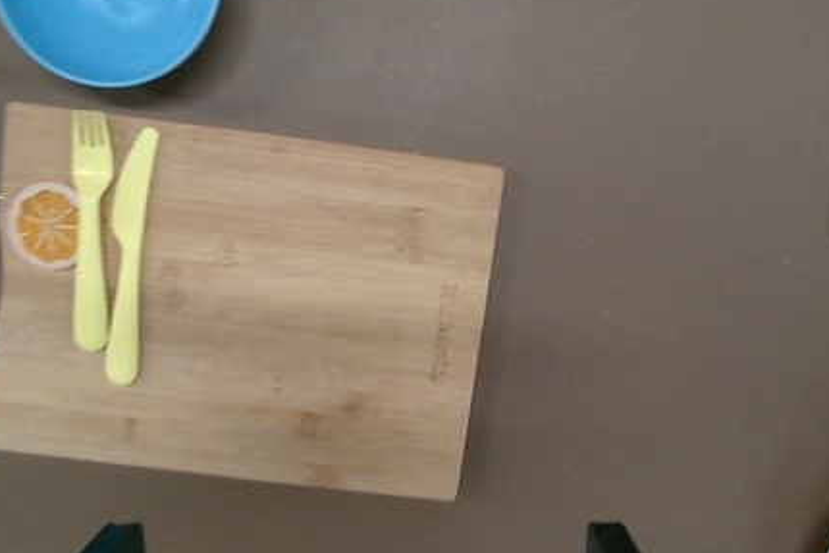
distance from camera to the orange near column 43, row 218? Around 49.0 centimeters.
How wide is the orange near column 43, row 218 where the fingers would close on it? It's about 4.6 centimeters across.
